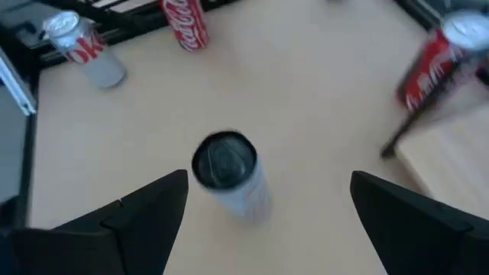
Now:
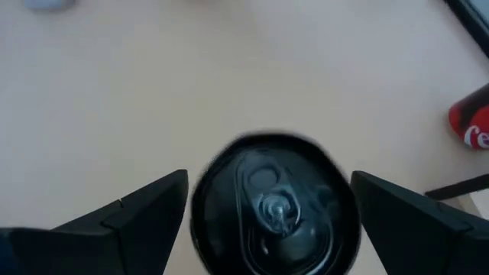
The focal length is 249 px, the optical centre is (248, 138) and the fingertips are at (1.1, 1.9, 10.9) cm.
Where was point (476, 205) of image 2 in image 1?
[401, 151]
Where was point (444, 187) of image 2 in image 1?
[388, 144]
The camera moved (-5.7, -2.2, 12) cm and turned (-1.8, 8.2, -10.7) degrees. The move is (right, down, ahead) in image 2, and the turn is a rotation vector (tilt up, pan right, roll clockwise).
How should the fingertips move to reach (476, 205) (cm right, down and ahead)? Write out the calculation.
Same point in image 1: (401, 151)
Lens distortion: small
Corrected for the turn = (401, 151) rotated by (1.8, -8.2, 10.7) degrees = (352, 165)
Shift in x = 352 - 476 = -124 px
Pixels from centre = 352 - 248 = 104 px
Depth = (focal length × move right - pixels from centre × move ahead) / shift = (249 × (-5.7) - 104 × 12) / (-124) = (-1419.3 - 1248) / (-124) = -2667.3 / (-124) = 21.5 cm
Right of the camera ≈ 20.0 cm
Down from the camera ≈ 5.8 cm
From the fingertips = (right, down, depth) - fingertips = (20.0, 5.8, 21.5) - (1.1, 1.9, 10.9) = (18.9, 3.9, 10.6) cm
Between the fingers? no
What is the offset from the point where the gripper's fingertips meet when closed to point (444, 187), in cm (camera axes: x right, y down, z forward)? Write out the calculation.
Same point in image 1: (388, 144)
Lens distortion: small
Corrected for the turn = (388, 144) rotated by (1.8, -8.2, 10.7) degrees = (342, 157)
Shift in x = 342 - 444 = -102 px
Pixels from centre = 342 - 248 = 94 px
Depth = (focal length × move right - pixels from centre × move ahead) / shift = (249 × (-5.7) - 94 × 12) / (-102) = (-1419.3 - 1128) / (-102) = -2547.3 / (-102) = 25.0 cm
Right of the camera ≈ 20.0 cm
Down from the camera ≈ 5.0 cm
From the fingertips = (right, down, depth) - fingertips = (20.0, 5.0, 25.0) - (1.1, 1.9, 10.9) = (18.9, 3.1, 14.1) cm
Between the fingers? no
